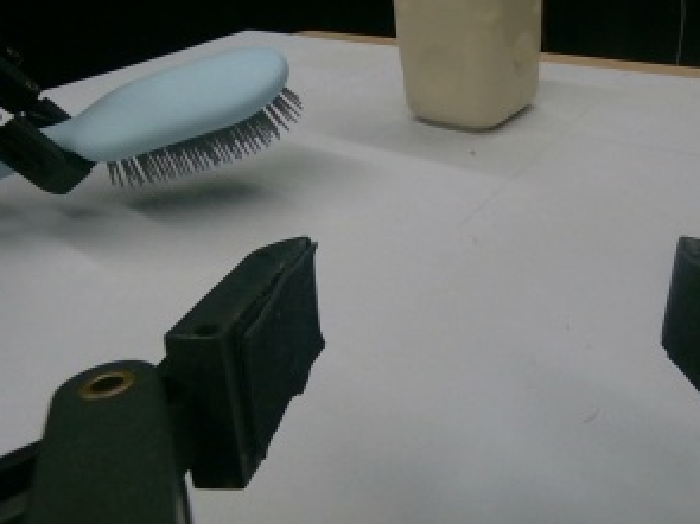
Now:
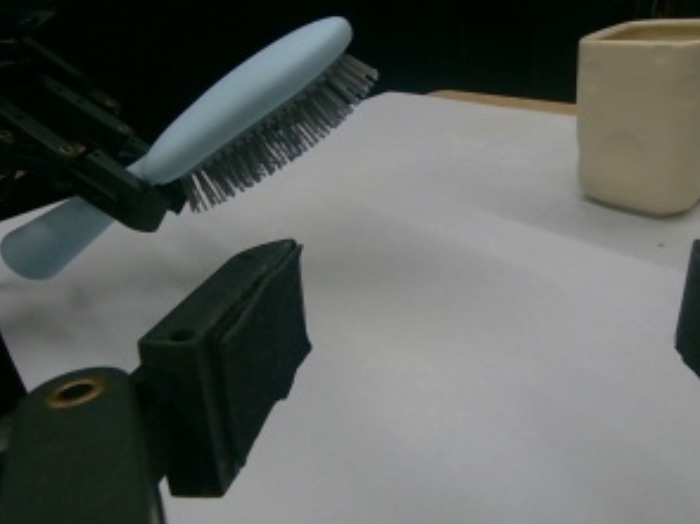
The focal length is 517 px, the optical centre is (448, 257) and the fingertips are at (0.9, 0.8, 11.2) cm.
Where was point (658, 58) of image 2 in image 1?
out of view
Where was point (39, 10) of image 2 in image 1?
out of view
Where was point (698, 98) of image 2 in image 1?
[494, 12]
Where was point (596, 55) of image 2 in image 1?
out of view
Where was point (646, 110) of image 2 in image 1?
[451, 25]
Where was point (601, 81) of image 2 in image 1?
out of view
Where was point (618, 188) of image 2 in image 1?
[441, 107]
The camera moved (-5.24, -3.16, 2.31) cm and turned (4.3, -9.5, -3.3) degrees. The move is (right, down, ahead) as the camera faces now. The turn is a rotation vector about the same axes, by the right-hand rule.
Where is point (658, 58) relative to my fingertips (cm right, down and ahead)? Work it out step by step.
Same point in image 1: out of view, so can't triangulate
Depth ≈ 28.0 cm
Right of the camera ≈ 11.5 cm
Down from the camera ≈ -10.9 cm
Offset = (right, down, depth) - fingertips = (11.5, -10.9, 28.0) - (0.9, 0.8, 11.2) = (10.6, -11.7, 16.8) cm
Between the fingers? no
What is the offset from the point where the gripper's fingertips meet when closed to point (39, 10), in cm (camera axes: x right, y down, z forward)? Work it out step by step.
Same point in image 1: out of view, so can't triangulate
Depth ≈ 22.8 cm
Right of the camera ≈ -18.3 cm
Down from the camera ≈ -11.0 cm
Offset = (right, down, depth) - fingertips = (-18.3, -11.0, 22.8) - (0.9, 0.8, 11.2) = (-19.2, -11.8, 11.6) cm
Between the fingers? no
